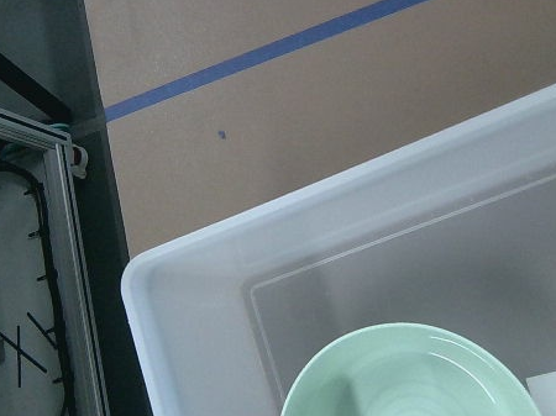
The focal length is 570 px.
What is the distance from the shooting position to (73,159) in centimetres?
130.8

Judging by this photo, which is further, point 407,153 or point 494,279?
point 494,279

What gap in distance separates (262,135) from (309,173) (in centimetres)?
3.8

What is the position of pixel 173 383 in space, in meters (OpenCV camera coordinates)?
(-0.045, 0.076, 0.248)

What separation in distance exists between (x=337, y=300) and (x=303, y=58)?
14.1 centimetres

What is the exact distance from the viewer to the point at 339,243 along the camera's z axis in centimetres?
31.3

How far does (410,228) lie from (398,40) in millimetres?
106

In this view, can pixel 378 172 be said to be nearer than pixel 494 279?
Yes

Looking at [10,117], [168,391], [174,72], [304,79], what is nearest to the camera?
[168,391]

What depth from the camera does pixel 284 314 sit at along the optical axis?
320mm

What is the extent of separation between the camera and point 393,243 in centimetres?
30.5

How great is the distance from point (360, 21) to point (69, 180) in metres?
1.062

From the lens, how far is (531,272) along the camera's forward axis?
11.06 inches

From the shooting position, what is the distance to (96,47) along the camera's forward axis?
1.263ft

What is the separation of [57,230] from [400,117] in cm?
105.1

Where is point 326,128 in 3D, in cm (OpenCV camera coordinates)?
(2.8, -4.5, 32.7)

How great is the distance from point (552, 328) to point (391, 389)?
0.084 m

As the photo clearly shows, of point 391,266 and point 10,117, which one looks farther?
point 10,117

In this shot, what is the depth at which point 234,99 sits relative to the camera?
348 millimetres

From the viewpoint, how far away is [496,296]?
0.935ft

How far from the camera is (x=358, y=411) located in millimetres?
298

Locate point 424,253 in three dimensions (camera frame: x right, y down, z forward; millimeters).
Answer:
(76, 24, 299)

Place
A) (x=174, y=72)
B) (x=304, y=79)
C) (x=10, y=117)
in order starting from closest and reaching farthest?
1. (x=304, y=79)
2. (x=174, y=72)
3. (x=10, y=117)
